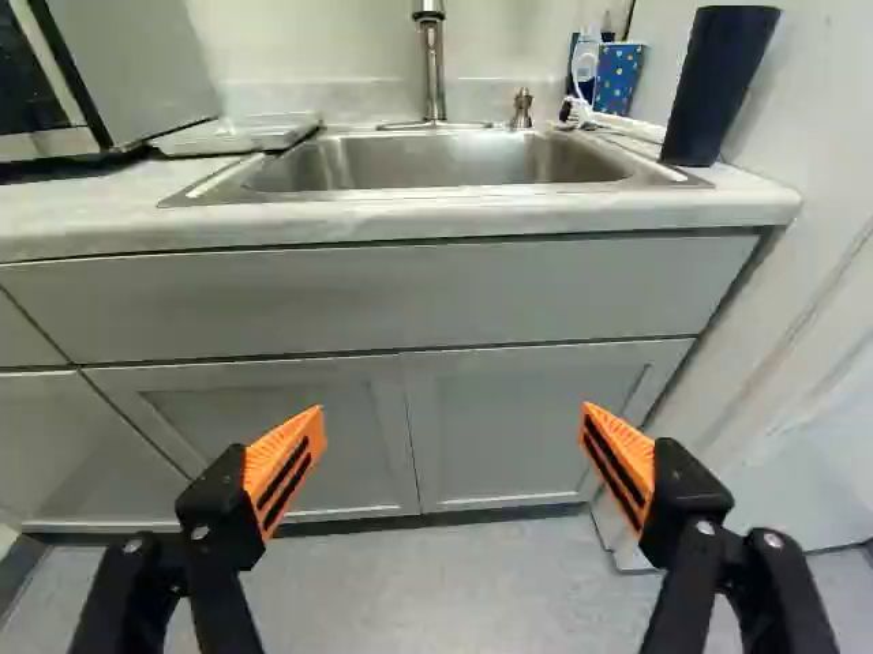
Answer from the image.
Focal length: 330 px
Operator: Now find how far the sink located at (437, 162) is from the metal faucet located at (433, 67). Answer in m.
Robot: They're about 0.172 metres apart.
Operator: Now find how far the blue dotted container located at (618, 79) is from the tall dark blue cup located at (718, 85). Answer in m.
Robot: They're about 0.327 metres apart.
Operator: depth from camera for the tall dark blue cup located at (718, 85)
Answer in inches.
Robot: I'd say 14.8 inches.
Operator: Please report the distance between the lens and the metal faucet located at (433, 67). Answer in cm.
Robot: About 65.2 centimetres from the camera.
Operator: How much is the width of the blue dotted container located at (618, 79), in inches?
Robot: Maybe 3.1 inches.
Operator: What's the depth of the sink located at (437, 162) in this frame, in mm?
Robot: 725 millimetres.
